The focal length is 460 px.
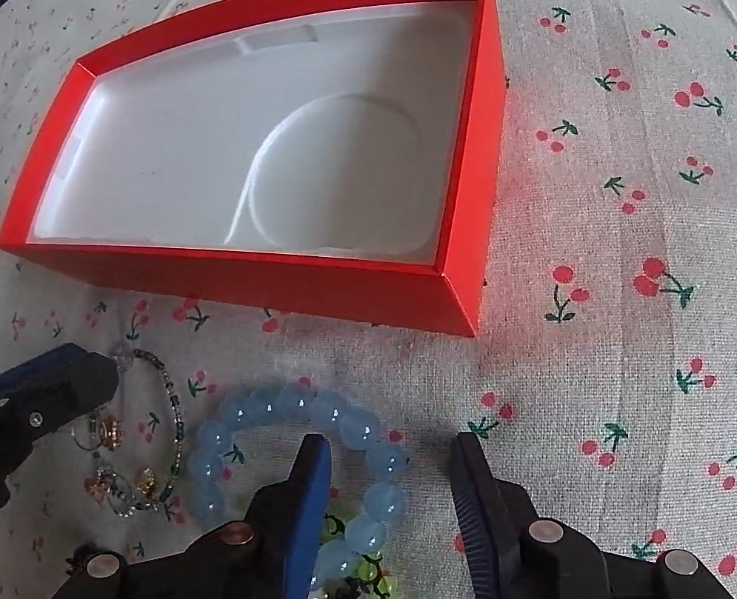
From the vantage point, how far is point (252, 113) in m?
0.124

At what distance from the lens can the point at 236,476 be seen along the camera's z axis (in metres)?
0.137

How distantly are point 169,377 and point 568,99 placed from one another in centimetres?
16.9

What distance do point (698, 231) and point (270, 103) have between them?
0.132 m

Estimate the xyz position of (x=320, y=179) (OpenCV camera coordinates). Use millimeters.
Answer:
(-12, -31, 114)

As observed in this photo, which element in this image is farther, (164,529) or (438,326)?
(164,529)

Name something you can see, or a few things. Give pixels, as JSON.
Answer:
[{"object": "pale blue bead bracelet", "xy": [287, 454]}]

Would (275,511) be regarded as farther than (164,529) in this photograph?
No

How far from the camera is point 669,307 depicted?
108 mm

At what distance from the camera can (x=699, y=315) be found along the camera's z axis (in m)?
0.104

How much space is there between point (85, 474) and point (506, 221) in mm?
190

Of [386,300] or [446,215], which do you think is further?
[386,300]

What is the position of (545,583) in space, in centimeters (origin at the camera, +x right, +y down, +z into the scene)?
(3.0, 4.9, 6.3)

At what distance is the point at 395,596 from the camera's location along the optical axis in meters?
0.113

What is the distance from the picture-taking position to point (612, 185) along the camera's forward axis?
12.2cm

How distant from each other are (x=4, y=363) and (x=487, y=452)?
0.763ft

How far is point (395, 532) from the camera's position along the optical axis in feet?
0.387

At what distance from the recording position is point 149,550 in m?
0.141
